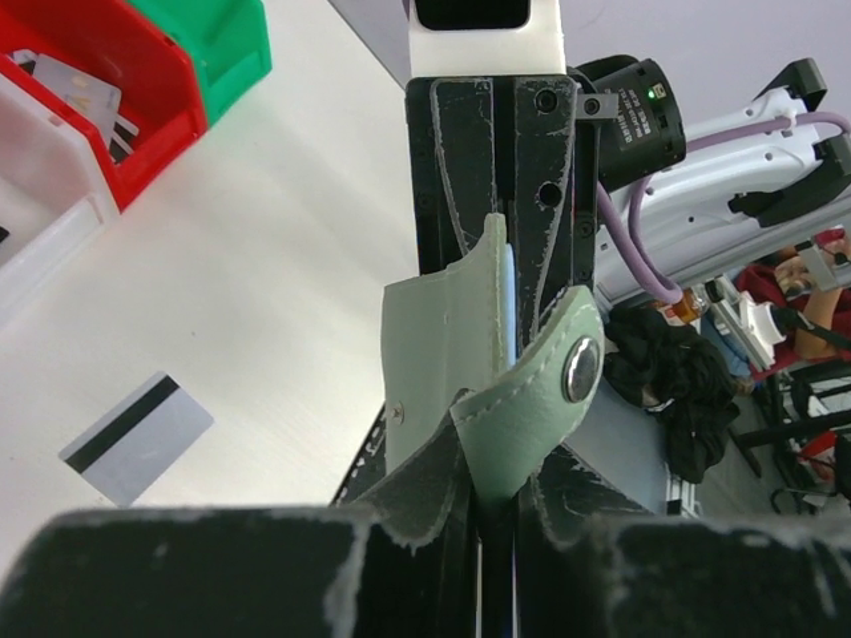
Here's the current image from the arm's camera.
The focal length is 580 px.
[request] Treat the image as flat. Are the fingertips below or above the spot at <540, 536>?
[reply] Above
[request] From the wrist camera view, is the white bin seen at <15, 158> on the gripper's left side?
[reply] Yes
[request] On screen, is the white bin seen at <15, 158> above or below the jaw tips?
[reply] Above
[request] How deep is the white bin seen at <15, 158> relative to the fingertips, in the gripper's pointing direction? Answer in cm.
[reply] 24.1 centimeters
